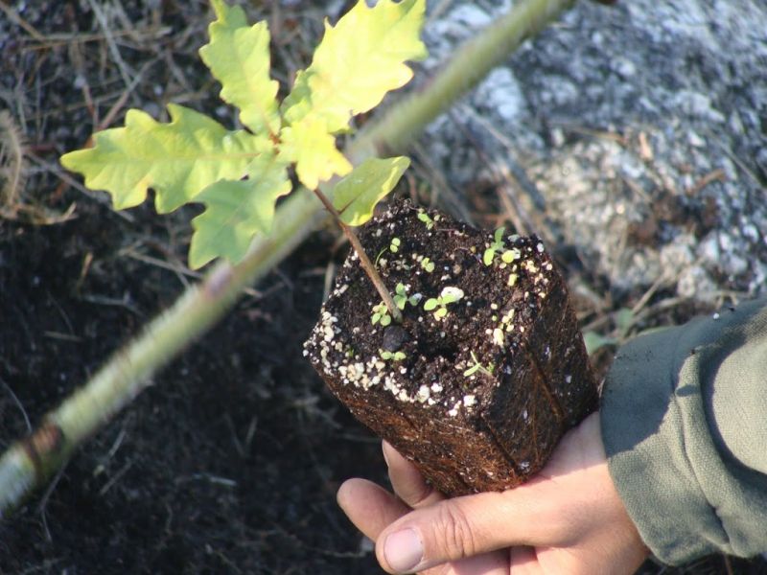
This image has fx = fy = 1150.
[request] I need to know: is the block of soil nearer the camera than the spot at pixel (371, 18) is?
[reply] no
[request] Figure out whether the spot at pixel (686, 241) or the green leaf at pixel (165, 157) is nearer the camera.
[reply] the green leaf at pixel (165, 157)
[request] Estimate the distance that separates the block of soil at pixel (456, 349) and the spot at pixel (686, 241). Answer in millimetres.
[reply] around 280 mm
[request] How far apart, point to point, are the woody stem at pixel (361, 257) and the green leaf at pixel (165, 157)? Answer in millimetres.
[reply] around 85 mm
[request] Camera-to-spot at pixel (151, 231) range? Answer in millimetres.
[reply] around 669 mm
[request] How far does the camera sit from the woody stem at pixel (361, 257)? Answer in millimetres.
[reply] around 427 mm
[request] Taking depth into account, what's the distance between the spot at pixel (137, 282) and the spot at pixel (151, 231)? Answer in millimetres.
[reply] around 31 mm
